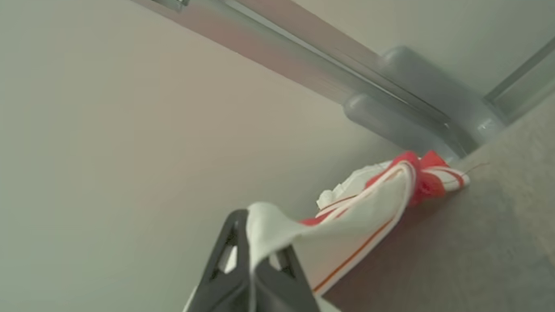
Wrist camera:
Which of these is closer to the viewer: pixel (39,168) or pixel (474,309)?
pixel (474,309)
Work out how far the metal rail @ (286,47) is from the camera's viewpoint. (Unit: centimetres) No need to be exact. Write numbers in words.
forty-one centimetres
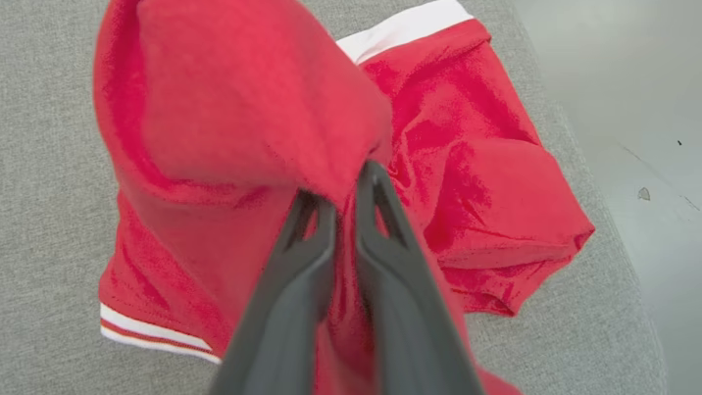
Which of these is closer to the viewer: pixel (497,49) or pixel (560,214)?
pixel (560,214)
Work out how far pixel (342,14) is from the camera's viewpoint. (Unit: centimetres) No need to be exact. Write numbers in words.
thirty-one centimetres
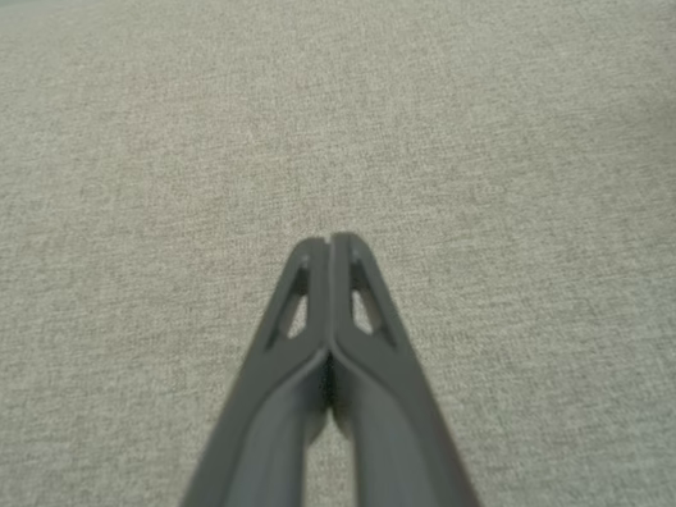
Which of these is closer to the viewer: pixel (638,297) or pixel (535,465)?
pixel (535,465)
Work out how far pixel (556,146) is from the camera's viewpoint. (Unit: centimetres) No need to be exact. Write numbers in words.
twenty-two centimetres
